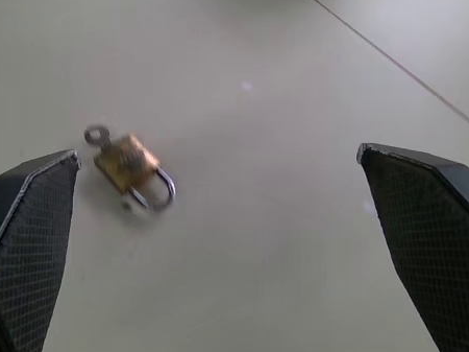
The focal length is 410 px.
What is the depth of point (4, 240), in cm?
6.3
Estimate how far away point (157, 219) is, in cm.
18.1
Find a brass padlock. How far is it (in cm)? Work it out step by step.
Position in the image: (125, 161)
Edge pixels: (111, 183), (146, 148)
Apparent size = sqrt((146 - 111)^2 + (183 - 148)^2) = 49 px
Physical size ≈ 2.4 cm
Distance = focal length * physical size / apparent size = 410 * 2.4 / 49 = 20.1 cm
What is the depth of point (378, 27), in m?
0.273
